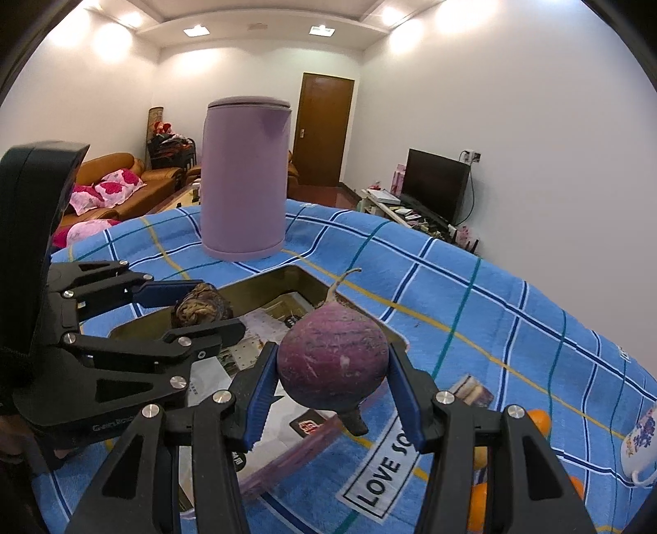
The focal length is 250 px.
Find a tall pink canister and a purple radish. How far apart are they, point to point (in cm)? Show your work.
Tall pink canister: at (247, 130), depth ≈ 25.3 cm
Purple radish: at (331, 362), depth ≈ 8.9 cm
Difference across the image ≈ 23.6 cm
Depth difference = 25.3 - 8.9 = 16.4 cm
Distance = √(difference across the image² + depth difference²) = √(23.6² + 16.4²) = 28.7 cm
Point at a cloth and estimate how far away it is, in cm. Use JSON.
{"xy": [466, 316], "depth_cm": 26.8}
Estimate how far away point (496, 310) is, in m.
0.26
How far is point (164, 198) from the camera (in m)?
2.35
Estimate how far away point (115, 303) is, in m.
0.12
